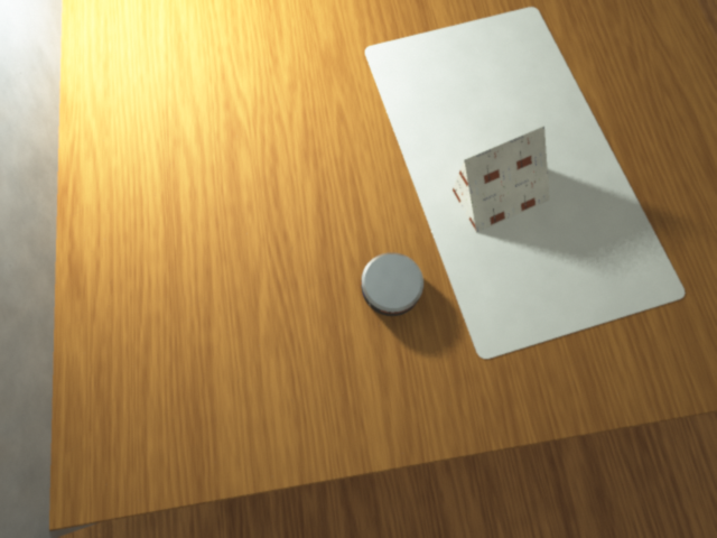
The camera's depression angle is 72°.
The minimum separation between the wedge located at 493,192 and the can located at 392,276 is 11.0 cm.
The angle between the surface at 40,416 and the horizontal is 90°.
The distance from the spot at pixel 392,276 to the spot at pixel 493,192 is 19.2 cm.
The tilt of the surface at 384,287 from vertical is 90°.
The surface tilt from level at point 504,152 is 50°.
